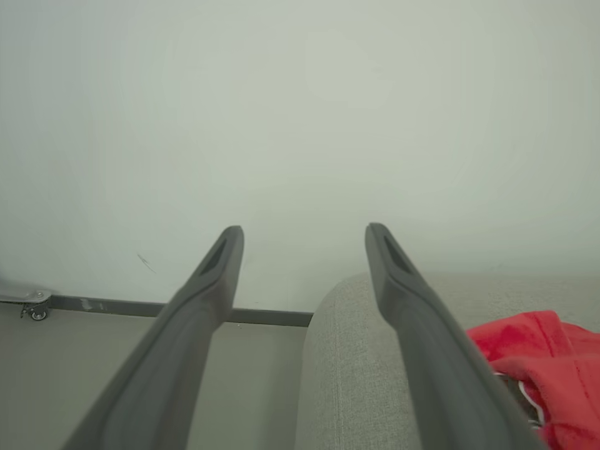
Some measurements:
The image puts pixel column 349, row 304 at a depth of 39.6 centimetres.
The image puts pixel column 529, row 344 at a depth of 24.6 centimetres.
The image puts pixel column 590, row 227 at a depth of 63.0 centimetres.
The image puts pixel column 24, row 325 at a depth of 76.8 centimetres.
